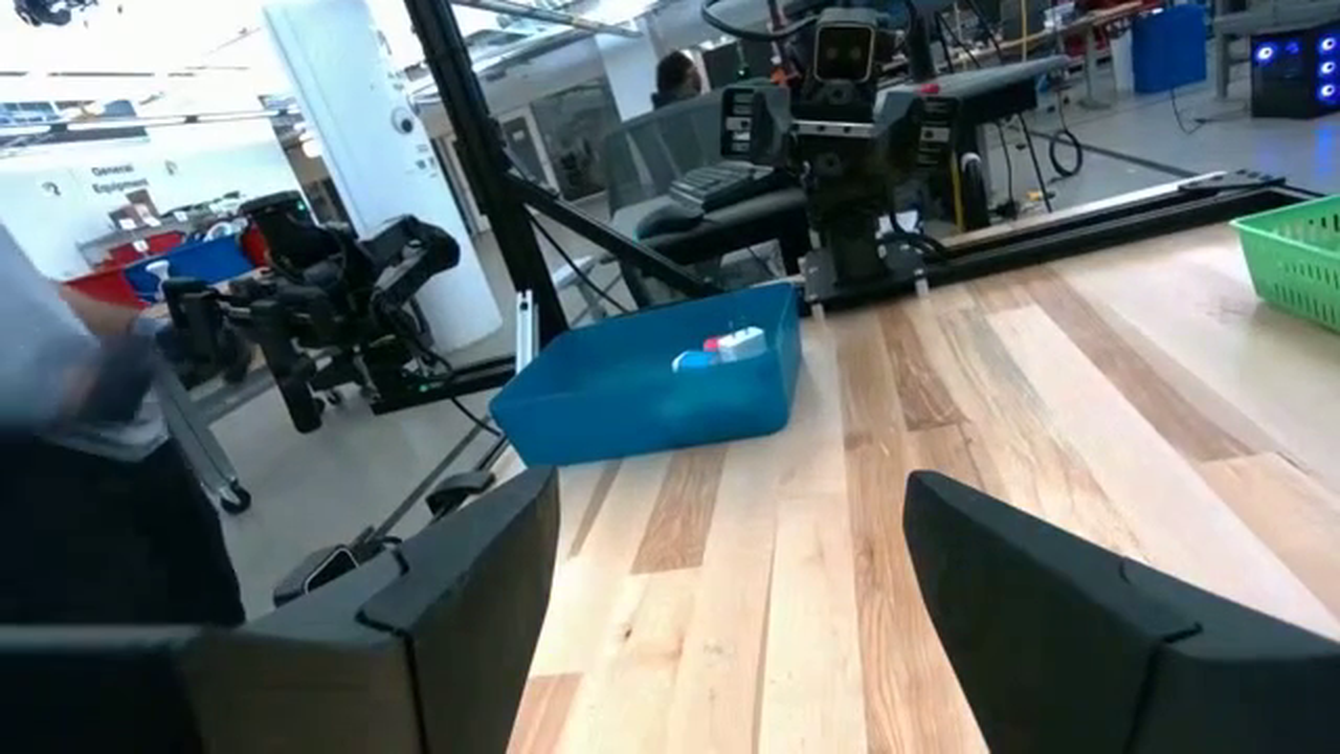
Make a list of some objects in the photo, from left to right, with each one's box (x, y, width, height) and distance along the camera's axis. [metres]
blue plastic bin: [124, 237, 129, 65]; 3.399 m
blue plastic bin: [490, 283, 310, 182]; 0.701 m
black office chair: [601, 92, 121, 214]; 2.045 m
blue plastic bin: [1131, 4, 75, 90]; 4.864 m
green plastic basket: [1231, 197, 109, 134]; 0.431 m

